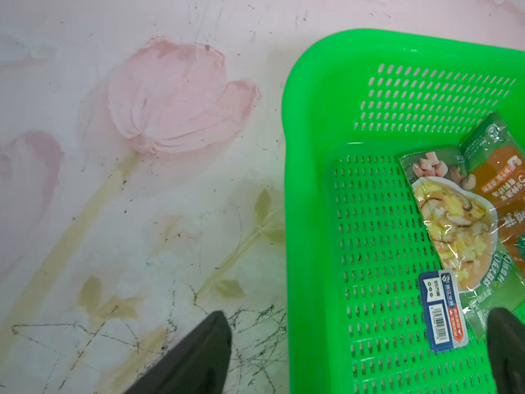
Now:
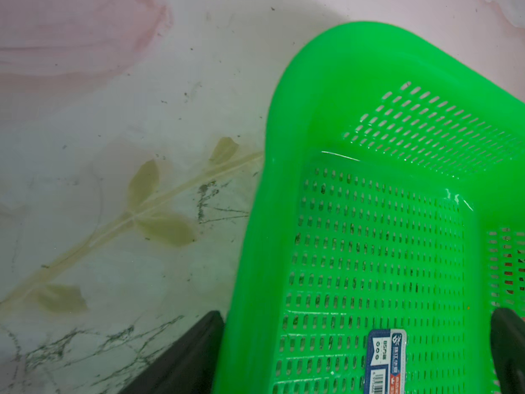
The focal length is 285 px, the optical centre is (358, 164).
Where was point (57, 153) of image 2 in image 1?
[211, 195]
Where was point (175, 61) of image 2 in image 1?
[266, 121]
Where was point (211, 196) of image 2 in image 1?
hidden
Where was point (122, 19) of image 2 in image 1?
[232, 102]
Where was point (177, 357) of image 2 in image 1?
on the gripper
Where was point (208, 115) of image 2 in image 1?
hidden
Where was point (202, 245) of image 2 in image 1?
hidden
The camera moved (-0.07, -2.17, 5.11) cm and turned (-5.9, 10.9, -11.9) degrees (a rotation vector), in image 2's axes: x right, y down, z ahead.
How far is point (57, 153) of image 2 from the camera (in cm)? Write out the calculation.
Match in image 1: (211, 195)
Lens distortion: small
Without the rotation = (211, 195) rotated by (5.9, -10.9, 11.9) degrees = (134, 127)
Shift in x = 134 - 57 = 77 px
Pixels from centre = 134 - 358 = -224 px
Depth = (focal length * move right - pixels from centre * move ahead) / shift = (285 * (-0.07) - (-224) * 5.11) / 77 = (-19.95 - (-1144.64)) / 77 = 1124.69 / 77 = 14.6 cm
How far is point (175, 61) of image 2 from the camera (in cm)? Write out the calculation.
Match in image 1: (266, 121)
Lens distortion: small, but non-square pixels can throw off triangulation
Depth ≈ 17.9 cm
